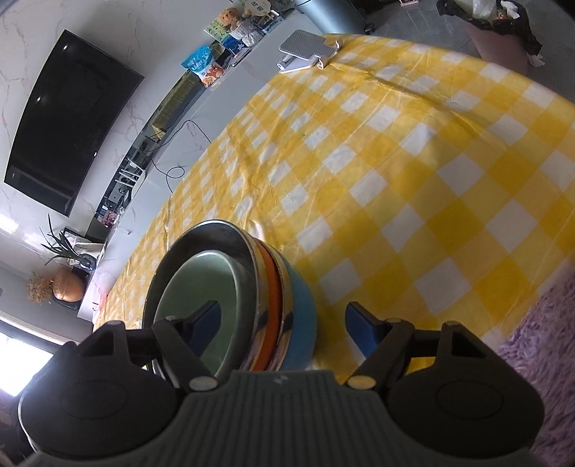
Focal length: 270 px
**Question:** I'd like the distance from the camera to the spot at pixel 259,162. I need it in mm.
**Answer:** 347 mm

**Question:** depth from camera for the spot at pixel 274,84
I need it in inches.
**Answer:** 17.5 in

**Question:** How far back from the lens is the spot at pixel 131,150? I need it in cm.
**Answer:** 150.1 cm

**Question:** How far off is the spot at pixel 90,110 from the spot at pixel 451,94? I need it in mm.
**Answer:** 1730 mm

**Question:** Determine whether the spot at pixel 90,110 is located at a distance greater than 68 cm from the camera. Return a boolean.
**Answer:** True

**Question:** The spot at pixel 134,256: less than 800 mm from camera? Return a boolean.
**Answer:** True

